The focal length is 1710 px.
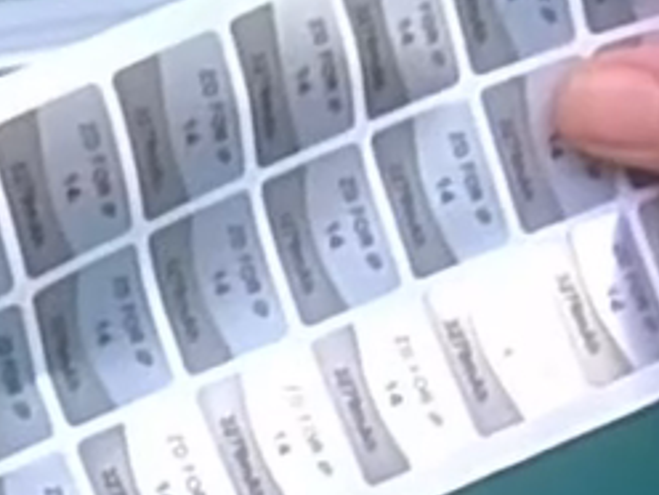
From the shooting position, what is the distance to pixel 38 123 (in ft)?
0.766

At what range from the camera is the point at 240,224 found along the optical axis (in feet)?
0.857

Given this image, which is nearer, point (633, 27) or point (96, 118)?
point (96, 118)

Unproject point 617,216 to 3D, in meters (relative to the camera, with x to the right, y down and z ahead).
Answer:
(0.047, -0.005, 0.284)

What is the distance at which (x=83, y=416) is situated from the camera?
0.840 feet

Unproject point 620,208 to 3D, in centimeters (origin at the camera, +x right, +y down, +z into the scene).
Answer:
(4.8, -0.6, 28.3)

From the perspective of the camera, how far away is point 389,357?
0.272 m

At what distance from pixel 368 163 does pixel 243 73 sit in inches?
1.16

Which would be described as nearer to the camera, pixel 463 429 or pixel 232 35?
pixel 232 35

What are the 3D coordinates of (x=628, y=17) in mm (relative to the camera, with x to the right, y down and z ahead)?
(47, -36, 275)

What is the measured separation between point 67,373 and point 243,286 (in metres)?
0.030

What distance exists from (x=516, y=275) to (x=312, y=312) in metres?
0.035

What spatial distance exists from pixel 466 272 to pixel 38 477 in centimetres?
7.6

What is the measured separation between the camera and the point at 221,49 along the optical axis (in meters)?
0.247

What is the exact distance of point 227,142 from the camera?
0.252 metres

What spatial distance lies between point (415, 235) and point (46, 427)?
0.066 m

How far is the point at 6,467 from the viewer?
252 millimetres

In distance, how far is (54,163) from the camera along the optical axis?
0.777 feet

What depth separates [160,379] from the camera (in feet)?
0.851
